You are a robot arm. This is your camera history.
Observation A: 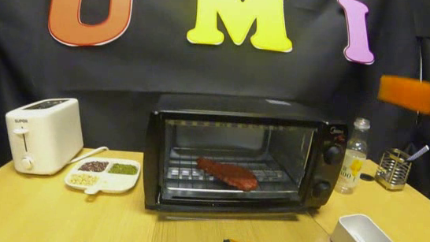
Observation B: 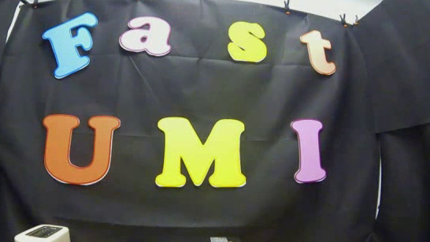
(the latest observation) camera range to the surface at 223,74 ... 1039 mm
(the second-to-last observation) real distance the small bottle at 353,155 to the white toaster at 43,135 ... 655 mm
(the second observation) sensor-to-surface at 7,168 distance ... 684 mm
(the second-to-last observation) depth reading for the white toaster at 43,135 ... 420 mm
